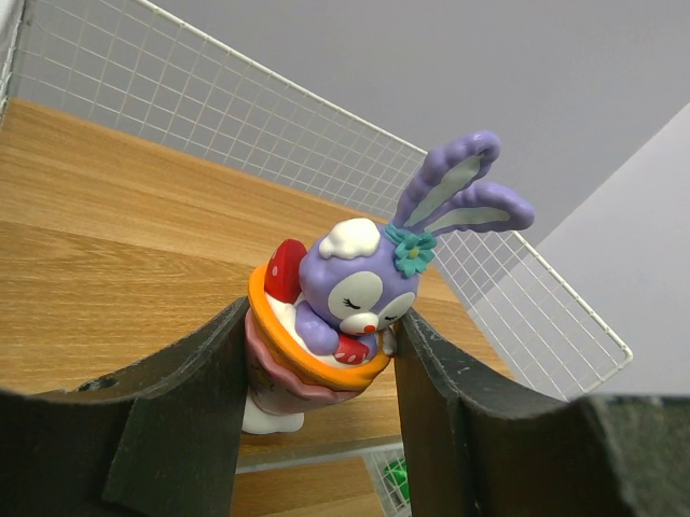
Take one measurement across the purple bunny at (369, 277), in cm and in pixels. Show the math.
Physical size ≈ 6.2 cm
Endpoints: (300, 335), (484, 182)
Size in the image = √((484 − 300)² + (335 − 182)²) = 239 px
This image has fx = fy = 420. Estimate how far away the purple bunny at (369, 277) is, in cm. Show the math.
Depth = focal length × physical size ÷ size in the image = 420 × 6.2 ÷ 239 = 10.9 cm
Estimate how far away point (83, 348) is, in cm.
13.0
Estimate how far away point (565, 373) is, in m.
0.726
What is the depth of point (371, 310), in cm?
11.3
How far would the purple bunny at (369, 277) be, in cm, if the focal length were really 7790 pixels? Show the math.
Depth = focal length × physical size ÷ size in the image = 7790 × 6.2 ÷ 239 = 202.1 cm
